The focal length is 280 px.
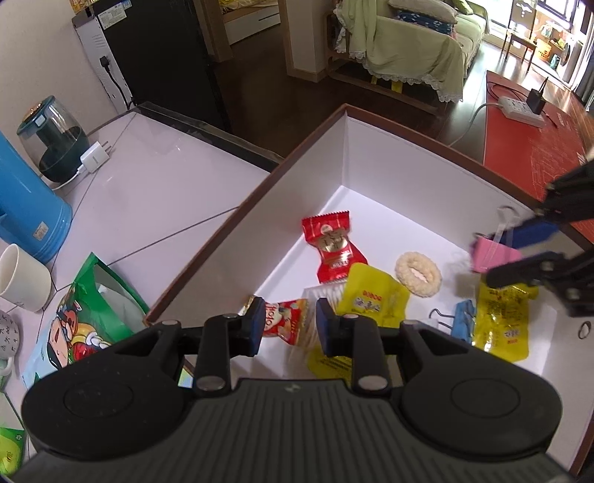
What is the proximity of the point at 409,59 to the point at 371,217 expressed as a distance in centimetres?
154.8

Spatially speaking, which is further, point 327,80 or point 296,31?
point 327,80

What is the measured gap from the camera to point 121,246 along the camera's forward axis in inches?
12.79

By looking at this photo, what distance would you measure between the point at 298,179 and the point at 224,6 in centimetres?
295.7

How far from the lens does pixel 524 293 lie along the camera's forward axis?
0.21 metres

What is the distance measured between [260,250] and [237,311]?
7.0 centimetres

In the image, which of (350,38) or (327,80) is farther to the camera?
(327,80)

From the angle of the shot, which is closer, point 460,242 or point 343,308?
point 343,308

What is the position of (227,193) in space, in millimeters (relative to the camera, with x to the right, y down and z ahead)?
(-83, -56, 349)

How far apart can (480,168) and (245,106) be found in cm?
178.4

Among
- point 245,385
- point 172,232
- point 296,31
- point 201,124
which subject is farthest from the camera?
point 296,31

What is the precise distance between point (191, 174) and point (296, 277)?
22.3cm

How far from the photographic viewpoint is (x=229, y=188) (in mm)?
352

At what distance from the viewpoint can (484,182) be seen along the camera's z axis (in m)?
0.19

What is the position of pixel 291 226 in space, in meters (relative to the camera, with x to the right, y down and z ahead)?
(-0.001, -0.010, 0.264)

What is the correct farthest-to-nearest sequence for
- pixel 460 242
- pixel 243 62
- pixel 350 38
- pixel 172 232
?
1. pixel 243 62
2. pixel 350 38
3. pixel 172 232
4. pixel 460 242

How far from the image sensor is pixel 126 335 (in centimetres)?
19.7

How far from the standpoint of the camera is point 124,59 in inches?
20.43

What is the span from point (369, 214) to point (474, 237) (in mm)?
123

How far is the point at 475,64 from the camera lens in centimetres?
205.1

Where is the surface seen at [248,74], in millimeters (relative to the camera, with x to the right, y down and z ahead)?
(-350, -1310, 1953)

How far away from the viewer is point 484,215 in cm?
21.8

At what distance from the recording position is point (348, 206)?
314 mm
